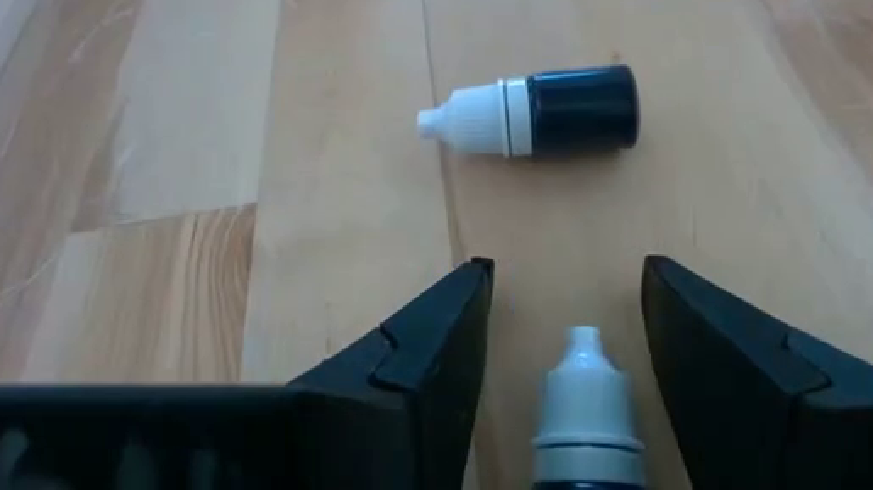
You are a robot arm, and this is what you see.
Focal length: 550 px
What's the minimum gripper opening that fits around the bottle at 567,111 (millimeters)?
17
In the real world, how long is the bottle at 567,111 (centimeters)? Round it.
5
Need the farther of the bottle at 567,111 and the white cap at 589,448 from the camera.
bottle
